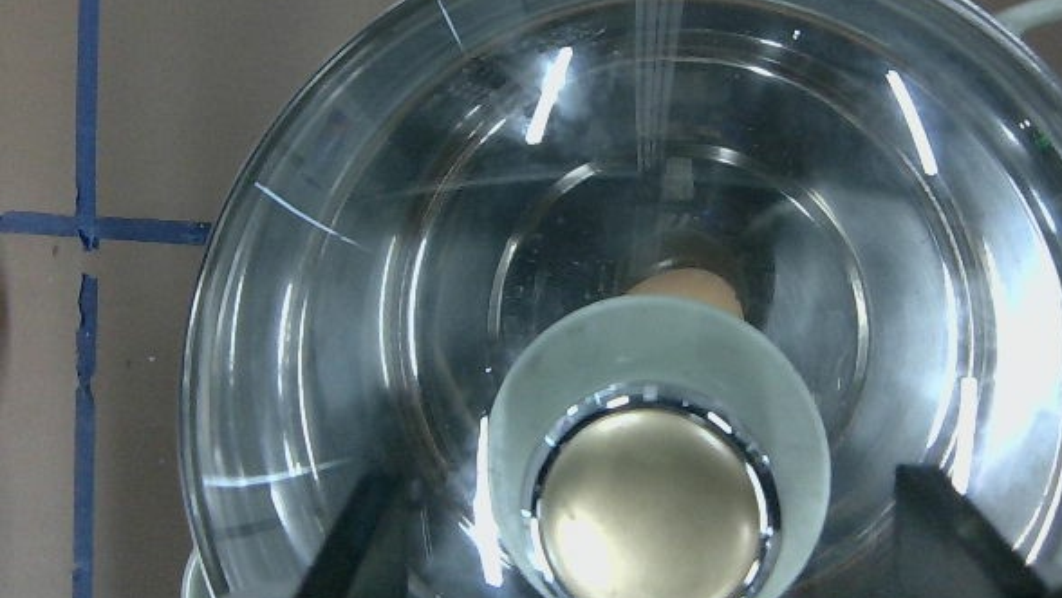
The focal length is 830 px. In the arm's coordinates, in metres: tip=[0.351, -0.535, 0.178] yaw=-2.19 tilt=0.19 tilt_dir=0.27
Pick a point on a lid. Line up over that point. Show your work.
Lid: pixel (611, 105)
Where the gripper would land: (645, 496)
Offset right in the picture ≈ -0.018 m
Offset up in the picture ≈ 0.088 m
Picture right, in the arm's axes = (cos(yaw), sin(yaw)) = (cos(-2.19), sin(-2.19)) = (-0.580, -0.814)
Picture up, in the arm's axes = (-sin(yaw), cos(yaw)) = (0.814, -0.580)
Move = offset right * picture right + offset up * picture up = -0.018 * (-0.580, -0.814) + 0.088 * (0.814, -0.580) = (0.082, -0.036) m
Goal = tip + move = (0.351, -0.535) + (0.082, -0.036) = (0.433, -0.571) m
Length of the move = sqrt(0.082^2 + (-0.036)^2) = 0.090 m
Lined up to begin with (within 0.02 m)? 0.090 >= 0.02, so no
